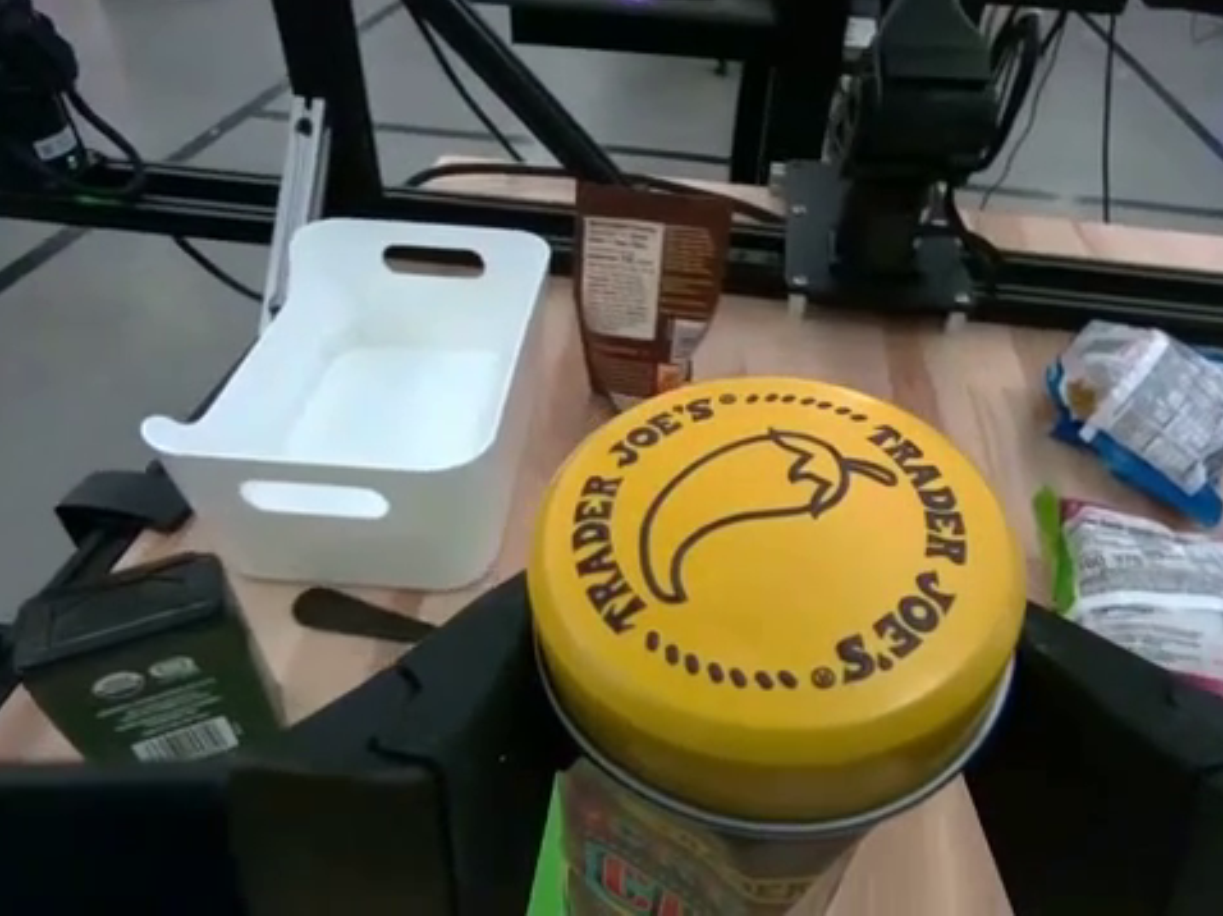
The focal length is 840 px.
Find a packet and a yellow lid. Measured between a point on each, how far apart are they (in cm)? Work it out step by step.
Packet: pixel (1157, 402), depth ~ 42.8 cm
Yellow lid: pixel (776, 571), depth ~ 7.6 cm
Difference in the image plane ~ 24.3 cm
Depth difference = 42.8 - 7.6 = 35.2 cm
Distance = sqrt(difference in the image plane**2 + depth difference**2) = sqrt(24.3**2 + 35.2**2) = 42.8 cm
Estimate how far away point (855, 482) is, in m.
0.084
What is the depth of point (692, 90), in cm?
327.5
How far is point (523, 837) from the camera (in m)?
0.083
